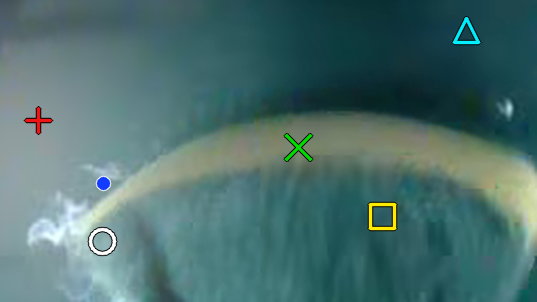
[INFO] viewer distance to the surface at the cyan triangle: 3.6 inches.
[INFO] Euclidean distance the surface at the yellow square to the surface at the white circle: 1.5 inches.
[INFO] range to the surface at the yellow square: 3.4 inches.
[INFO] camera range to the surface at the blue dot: 3.9 inches.
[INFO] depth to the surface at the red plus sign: 3.9 inches.
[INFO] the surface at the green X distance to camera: 3.5 inches.
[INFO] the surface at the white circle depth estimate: 3.8 inches.
